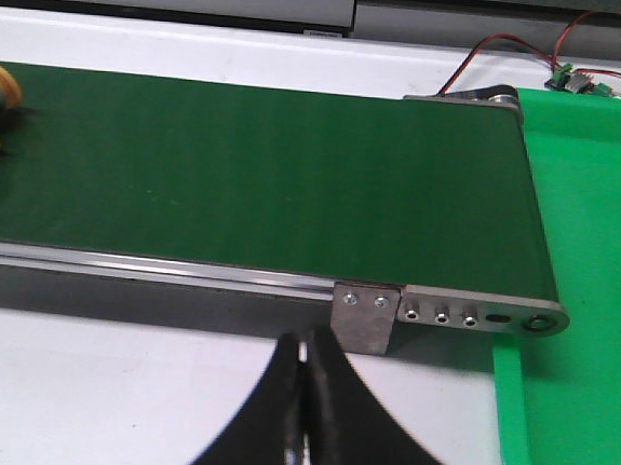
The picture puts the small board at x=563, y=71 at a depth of 48.1 centimetres.
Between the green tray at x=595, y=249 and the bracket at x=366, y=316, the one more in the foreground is the bracket.
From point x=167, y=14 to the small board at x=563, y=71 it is 38.2 centimetres.
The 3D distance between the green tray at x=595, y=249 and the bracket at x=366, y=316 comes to 18.7 centimetres.
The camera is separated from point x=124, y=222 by 28.3 centimetres.
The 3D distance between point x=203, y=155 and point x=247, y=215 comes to 5.5 centimetres.
